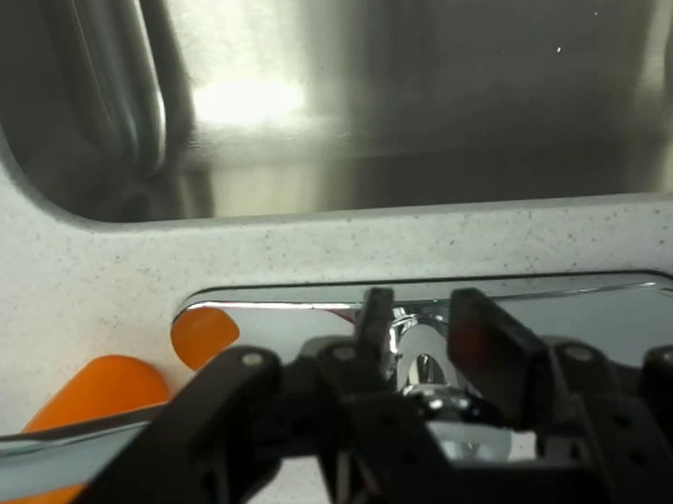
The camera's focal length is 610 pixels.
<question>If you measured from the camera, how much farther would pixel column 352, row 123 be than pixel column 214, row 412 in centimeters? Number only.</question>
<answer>30.5</answer>
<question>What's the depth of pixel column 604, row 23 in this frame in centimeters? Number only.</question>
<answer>37.2</answer>
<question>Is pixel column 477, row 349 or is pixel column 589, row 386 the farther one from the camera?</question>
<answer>pixel column 477, row 349</answer>
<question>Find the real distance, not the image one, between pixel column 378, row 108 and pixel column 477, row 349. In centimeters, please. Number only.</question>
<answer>29.3</answer>
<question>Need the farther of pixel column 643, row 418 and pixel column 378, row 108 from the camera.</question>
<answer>pixel column 378, row 108</answer>
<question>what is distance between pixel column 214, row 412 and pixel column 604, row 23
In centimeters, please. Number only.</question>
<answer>36.4</answer>
